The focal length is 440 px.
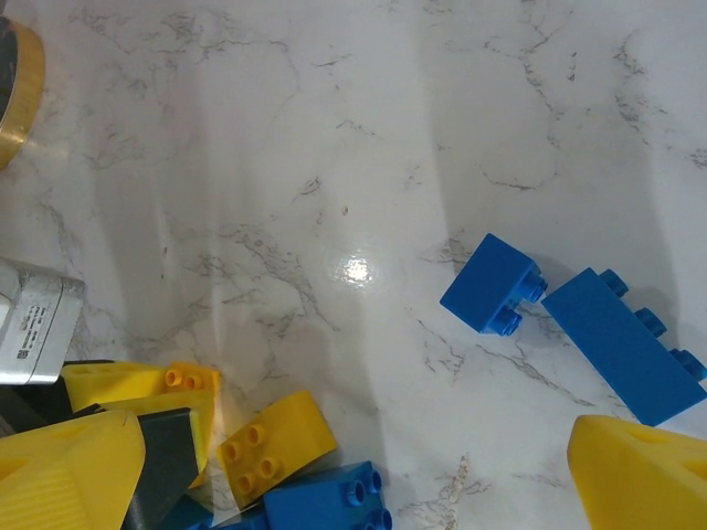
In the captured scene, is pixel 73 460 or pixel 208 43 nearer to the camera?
pixel 73 460

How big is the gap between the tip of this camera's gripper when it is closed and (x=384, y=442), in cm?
11.3

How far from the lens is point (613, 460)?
7.9 centimetres

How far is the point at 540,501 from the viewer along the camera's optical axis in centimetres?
16.4

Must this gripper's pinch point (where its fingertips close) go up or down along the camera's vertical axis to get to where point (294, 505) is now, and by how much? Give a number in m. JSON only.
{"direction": "down", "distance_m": 0.061}

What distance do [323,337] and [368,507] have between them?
0.079 m

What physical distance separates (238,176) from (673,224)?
21.8cm

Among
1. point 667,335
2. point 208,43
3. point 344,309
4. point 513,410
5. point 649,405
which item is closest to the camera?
point 649,405

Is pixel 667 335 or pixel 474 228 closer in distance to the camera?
pixel 667 335

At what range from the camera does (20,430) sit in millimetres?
172

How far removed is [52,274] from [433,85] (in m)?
0.185

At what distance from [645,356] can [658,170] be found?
2.96 inches

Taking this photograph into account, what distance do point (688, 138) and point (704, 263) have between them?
0.152 feet

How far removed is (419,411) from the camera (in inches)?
7.52

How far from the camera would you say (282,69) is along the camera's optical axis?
25.8 cm

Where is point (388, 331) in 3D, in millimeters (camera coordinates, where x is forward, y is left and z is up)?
(203, -16, -29)

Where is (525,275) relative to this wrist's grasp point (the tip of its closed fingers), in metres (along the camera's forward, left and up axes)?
(0.056, -0.058, 0.034)

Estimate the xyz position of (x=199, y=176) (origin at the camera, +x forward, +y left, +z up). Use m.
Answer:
(0.279, 0.099, 0.060)

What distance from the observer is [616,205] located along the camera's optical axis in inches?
6.53

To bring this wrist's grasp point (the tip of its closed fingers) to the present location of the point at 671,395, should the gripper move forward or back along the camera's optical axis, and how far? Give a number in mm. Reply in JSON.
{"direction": "forward", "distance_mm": 32}

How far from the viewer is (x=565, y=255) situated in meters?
0.172

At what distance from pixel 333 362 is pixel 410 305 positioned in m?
0.049

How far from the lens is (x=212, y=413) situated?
228 millimetres

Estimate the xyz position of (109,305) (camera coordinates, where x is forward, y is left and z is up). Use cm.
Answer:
(30.4, 17.2, -2.6)

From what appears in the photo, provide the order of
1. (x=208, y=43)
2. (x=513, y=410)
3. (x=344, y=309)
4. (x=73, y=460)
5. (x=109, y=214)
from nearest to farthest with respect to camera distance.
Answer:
1. (x=73, y=460)
2. (x=513, y=410)
3. (x=344, y=309)
4. (x=208, y=43)
5. (x=109, y=214)

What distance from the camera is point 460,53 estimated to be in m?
0.205

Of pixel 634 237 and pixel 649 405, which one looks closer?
pixel 649 405
